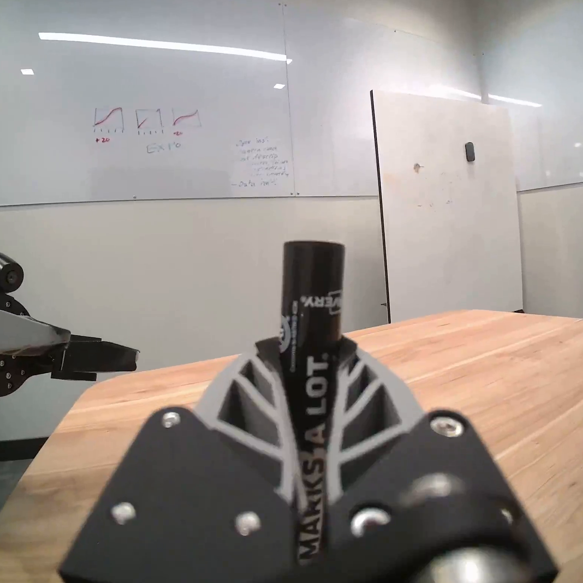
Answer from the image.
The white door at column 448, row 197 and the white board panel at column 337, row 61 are 44.5 in apart.
